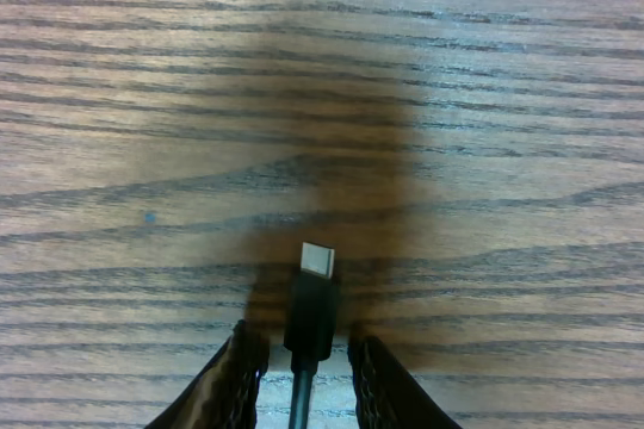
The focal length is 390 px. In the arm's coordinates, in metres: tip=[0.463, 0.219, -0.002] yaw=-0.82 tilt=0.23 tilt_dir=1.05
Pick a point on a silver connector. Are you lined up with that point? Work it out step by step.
Silver connector: at (315, 254)
Where the gripper would land: (312, 355)
Offset right in the picture: about 0.001 m
Offset up in the picture: about 0.025 m
Picture right, in the arm's axes = (cos(yaw), sin(yaw)) = (cos(-0.82), sin(-0.82)) = (0.682, -0.731)
Picture up, in the arm's axes = (-sin(yaw), cos(yaw)) = (0.731, 0.682)
Move = offset right * picture right + offset up * picture up = 0.001 * (0.682, -0.731) + 0.025 * (0.731, 0.682) = (0.019, 0.016) m
New position = tip + move = (0.463, 0.219) + (0.019, 0.016) = (0.482, 0.235) m
Length of the move = sqrt(0.019^2 + 0.016^2) = 0.025 m
Lined up (within 0.02 m)? 0.025 >= 0.02, so no
